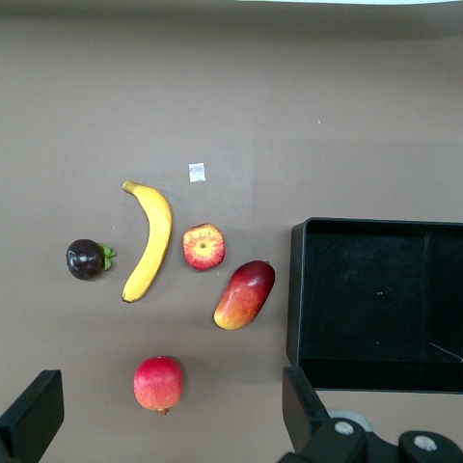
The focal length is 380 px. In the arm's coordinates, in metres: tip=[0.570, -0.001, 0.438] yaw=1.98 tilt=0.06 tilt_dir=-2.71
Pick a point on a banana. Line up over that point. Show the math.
Banana: pixel (151, 200)
Spot straight below the gripper: (192, 269)
Error right in the picture ≈ -0.062 m
Error up in the picture ≈ 0.106 m
Picture right, in the arm's axes = (cos(yaw), sin(yaw)) = (cos(1.98), sin(1.98)) = (-0.398, 0.917)
Picture up, in the arm's axes = (-sin(yaw), cos(yaw)) = (-0.917, -0.398)
Move = error right * picture right + error up * picture up = -0.062 * (-0.398, 0.917) + 0.106 * (-0.917, -0.398) = (-0.073, -0.099) m
Goal = tip + move = (0.570, -0.001) + (-0.073, -0.099) = (0.497, -0.100) m
Distance to move = sqrt((-0.073)^2 + (-0.099)^2) = 0.123 m
Lined up to begin with (within 0.02 m)? 0.123 >= 0.02, so no
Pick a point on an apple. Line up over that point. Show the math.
Apple: pixel (203, 240)
Spot straight below the gripper: (192, 269)
Error right in the picture ≈ 0.015 m
Error up in the picture ≈ 0.042 m
Picture right, in the arm's axes = (cos(yaw), sin(yaw)) = (cos(1.98), sin(1.98)) = (-0.398, 0.917)
Picture up, in the arm's axes = (-sin(yaw), cos(yaw)) = (-0.917, -0.398)
Move = error right * picture right + error up * picture up = 0.015 * (-0.398, 0.917) + 0.042 * (-0.917, -0.398) = (-0.044, -0.003) m
Goal = tip + move = (0.570, -0.001) + (-0.044, -0.003) = (0.526, -0.004) m
Distance to move = sqrt((-0.044)^2 + (-0.003)^2) = 0.044 m
Lined up to begin with (within 0.02 m)? 0.044 >= 0.02, so no
